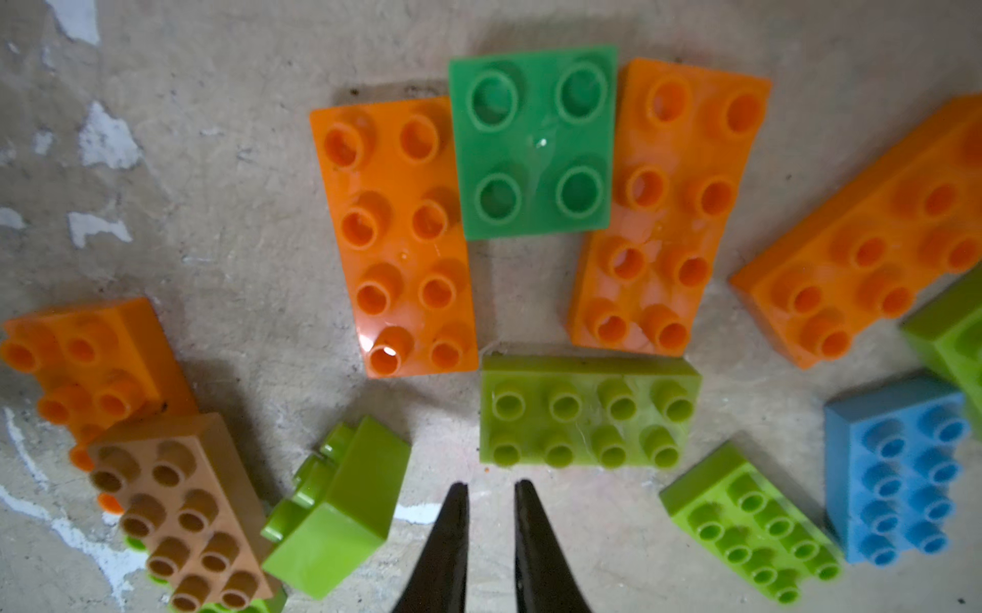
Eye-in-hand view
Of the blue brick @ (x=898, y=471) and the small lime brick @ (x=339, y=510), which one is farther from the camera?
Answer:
The blue brick
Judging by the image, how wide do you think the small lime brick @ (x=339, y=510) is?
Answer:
1.1in
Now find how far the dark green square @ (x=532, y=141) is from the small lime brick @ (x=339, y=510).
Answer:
3.6in
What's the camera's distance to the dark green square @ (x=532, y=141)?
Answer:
2.7in
